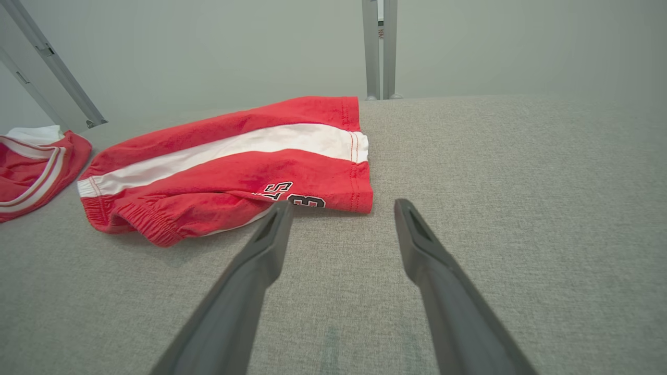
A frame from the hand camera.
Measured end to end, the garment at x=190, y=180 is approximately 30.1 cm.
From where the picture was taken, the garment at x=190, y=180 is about 23.0 cm away.
